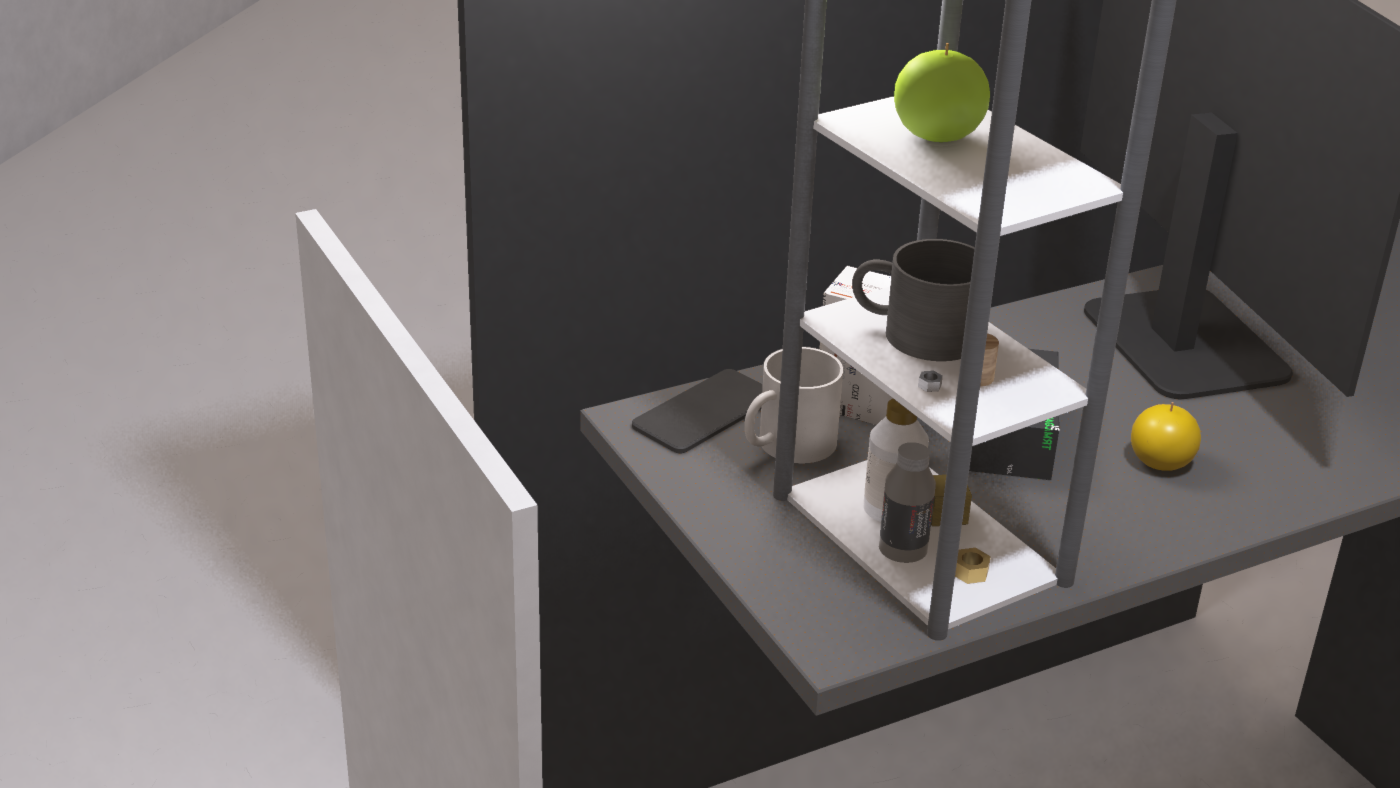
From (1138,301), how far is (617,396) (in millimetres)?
662

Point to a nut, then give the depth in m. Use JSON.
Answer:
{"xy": [930, 381], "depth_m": 1.665}

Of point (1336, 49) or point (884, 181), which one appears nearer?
point (1336, 49)

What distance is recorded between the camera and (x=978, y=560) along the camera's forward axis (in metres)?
1.782

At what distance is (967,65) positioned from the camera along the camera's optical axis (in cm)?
159.5

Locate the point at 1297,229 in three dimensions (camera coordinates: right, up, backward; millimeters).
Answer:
(614, 169, -1920)

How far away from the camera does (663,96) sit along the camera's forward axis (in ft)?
7.236

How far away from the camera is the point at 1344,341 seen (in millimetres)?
1867

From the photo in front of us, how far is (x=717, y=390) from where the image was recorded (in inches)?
80.35

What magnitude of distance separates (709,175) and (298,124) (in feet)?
9.237

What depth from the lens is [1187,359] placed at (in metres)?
2.125

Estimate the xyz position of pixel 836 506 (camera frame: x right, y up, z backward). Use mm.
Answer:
(136, -112, -1866)

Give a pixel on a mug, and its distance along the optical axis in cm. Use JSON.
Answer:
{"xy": [811, 406], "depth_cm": 190.5}

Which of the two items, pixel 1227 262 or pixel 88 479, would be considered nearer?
pixel 1227 262

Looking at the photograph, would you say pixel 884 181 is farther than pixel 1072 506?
Yes

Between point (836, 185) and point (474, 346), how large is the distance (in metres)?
0.512

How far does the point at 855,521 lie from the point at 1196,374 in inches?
19.63

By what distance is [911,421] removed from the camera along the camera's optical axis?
179.8cm

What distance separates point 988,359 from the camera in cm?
166.6
